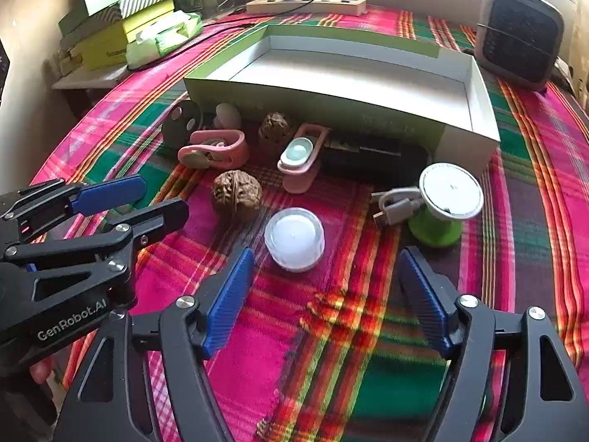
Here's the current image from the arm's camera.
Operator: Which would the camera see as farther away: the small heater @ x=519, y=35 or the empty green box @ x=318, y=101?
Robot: The small heater.
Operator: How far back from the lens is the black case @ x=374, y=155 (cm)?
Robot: 14.1 centimeters.
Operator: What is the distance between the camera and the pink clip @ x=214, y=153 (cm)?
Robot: 15.1 centimeters.
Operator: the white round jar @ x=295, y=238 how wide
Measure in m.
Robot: 0.027 meters.
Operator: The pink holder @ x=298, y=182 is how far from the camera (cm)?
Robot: 14.7 centimeters.
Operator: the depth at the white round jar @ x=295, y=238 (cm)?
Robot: 11.2 centimeters.
